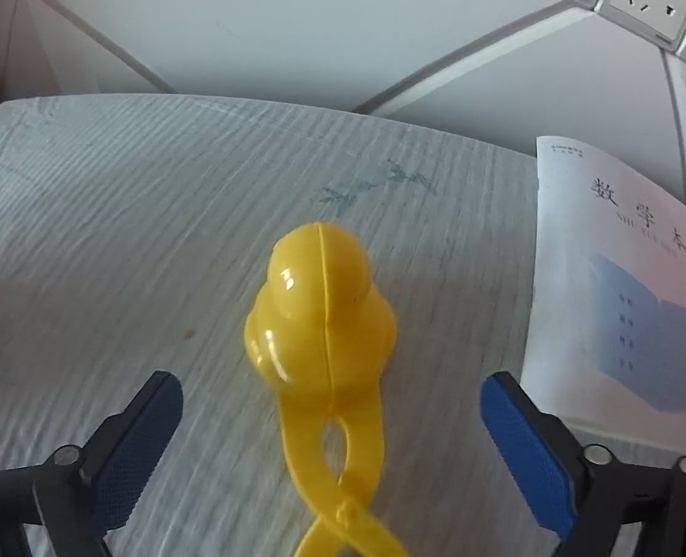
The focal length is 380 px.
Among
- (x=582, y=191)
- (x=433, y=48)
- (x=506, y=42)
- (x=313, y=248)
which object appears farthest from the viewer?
(x=433, y=48)

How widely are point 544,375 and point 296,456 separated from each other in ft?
0.34

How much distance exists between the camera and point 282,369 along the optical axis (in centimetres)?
11.7

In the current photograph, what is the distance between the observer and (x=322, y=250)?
0.11 metres

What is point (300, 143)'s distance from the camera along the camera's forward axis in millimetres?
209

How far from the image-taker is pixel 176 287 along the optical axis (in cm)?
15.8

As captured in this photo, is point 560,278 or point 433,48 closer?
point 560,278

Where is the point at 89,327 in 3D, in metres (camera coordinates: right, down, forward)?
(-0.116, 0.023, 0.145)

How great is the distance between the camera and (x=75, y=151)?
0.21 meters

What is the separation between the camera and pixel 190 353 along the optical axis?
0.14 m

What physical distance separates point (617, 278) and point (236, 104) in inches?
10.03

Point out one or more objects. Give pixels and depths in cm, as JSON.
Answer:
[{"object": "exercise book", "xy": [629, 289], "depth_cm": 15.4}]

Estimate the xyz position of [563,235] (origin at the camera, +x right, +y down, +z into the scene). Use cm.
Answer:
(11.4, -2.2, 17.1)

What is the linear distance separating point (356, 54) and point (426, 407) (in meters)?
0.27

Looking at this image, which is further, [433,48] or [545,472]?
[433,48]

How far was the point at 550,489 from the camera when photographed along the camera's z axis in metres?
0.07

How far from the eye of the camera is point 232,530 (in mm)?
109

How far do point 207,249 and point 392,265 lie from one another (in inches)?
3.37
